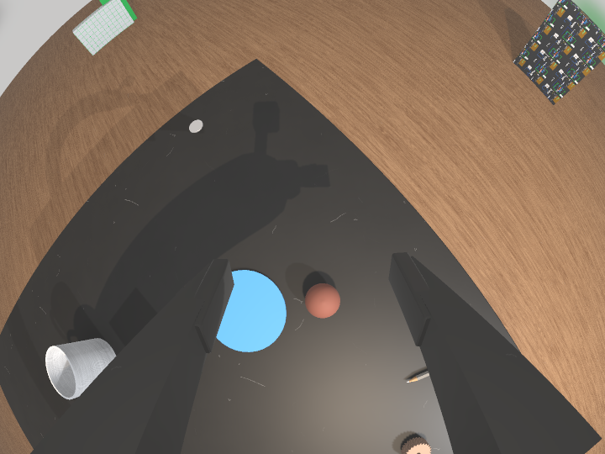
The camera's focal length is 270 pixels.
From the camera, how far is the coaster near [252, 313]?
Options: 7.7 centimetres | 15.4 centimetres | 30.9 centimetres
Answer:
30.9 centimetres
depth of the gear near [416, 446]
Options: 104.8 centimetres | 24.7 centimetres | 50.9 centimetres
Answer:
24.7 centimetres
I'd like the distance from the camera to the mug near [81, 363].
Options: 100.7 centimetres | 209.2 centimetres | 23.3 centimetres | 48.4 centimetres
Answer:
23.3 centimetres
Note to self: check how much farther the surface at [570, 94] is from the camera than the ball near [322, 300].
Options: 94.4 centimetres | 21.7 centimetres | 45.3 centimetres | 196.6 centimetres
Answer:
94.4 centimetres
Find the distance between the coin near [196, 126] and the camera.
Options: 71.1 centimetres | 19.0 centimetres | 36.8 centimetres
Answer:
36.8 centimetres
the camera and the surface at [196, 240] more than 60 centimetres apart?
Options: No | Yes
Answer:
No
